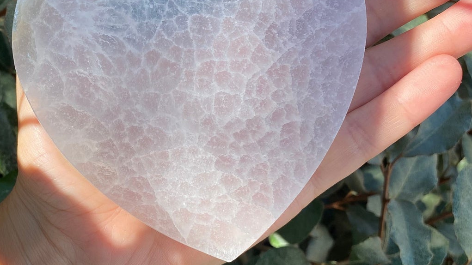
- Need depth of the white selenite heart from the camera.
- Around 36.4 centimetres
